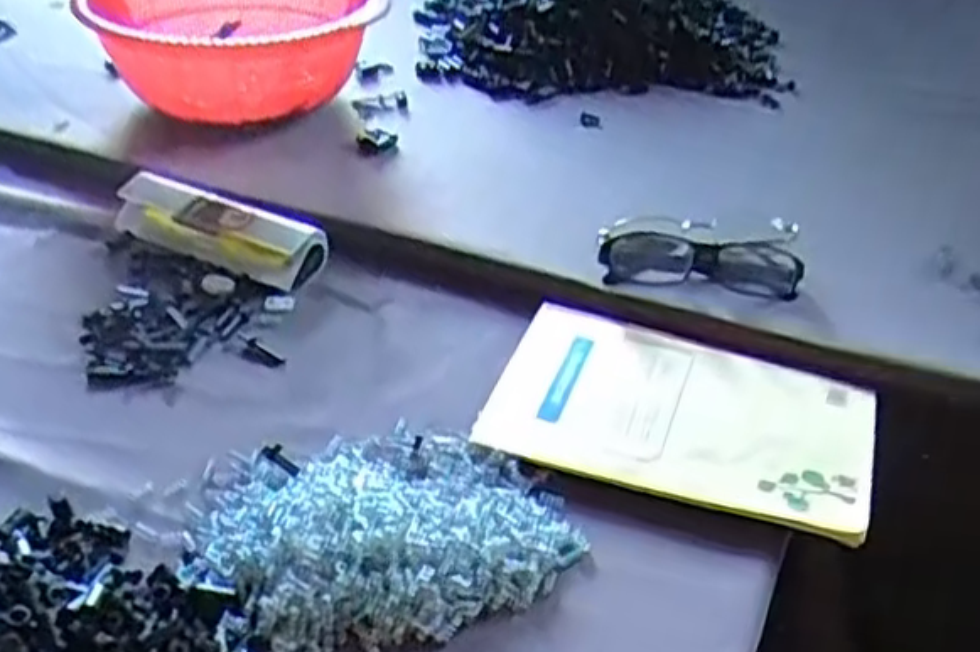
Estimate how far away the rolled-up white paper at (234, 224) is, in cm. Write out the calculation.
Edges: (117, 193), (325, 263)
True size ~ 15.1 cm
Apparent size = sqrt((325 - 117)**2 + (263 - 193)**2) = 219 px
Focal length ~ 1020 px
Depth = focal length * true size / apparent size = 1020 * 15.1 / 219 = 70.3 cm
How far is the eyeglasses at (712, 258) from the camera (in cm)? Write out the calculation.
Edges: (596, 242), (804, 262)
True size ~ 13.9 cm
Apparent size = sqrt((804 - 596)**2 + (262 - 242)**2) = 209 px
Depth = focal length * true size / apparent size = 1020 * 13.9 / 209 = 67.8 cm
